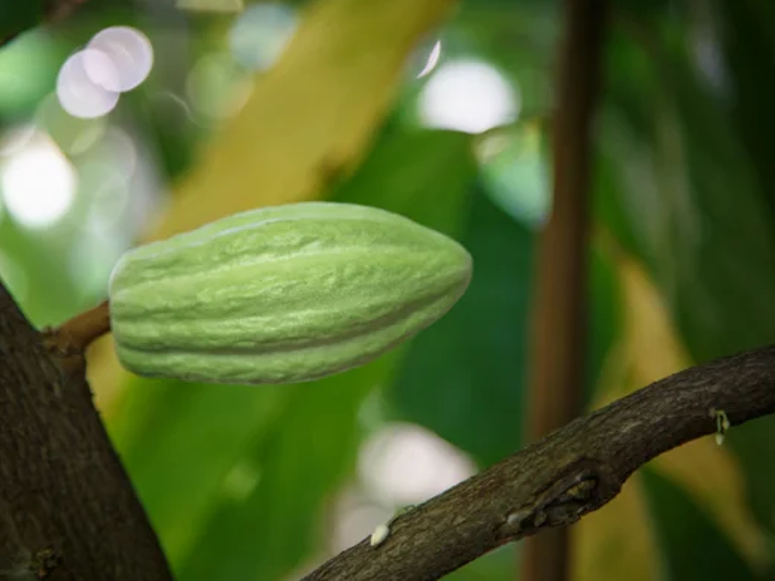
Input: Which one is more in the foreground, the yellow leaf seen at [678, 465] or the green cacao pod seen at [280, 292]?
Output: the green cacao pod
Input: How long would a straight line from the green cacao pod seen at [280, 292] to the yellow leaf seen at [678, 465] be?
Output: 28.9 cm
Input: Taking depth into account, what's the distance between the spot at [63, 341] and the green leaf seen at [334, 399]?
Output: 30.3 cm
Input: Is the spot at [295, 216] less than 100 cm from the camera? Return a boolean.
Output: true
Input: With the spot at [63, 341] as zero, what's the depth of the spot at [176, 481]?
Output: 24.1 cm
Input: Give me the range from the camera to the green leaf seen at [334, 399].
Output: 77.2 cm
Input: depth from camera for the spot at [155, 414]
Output: 71.2 cm
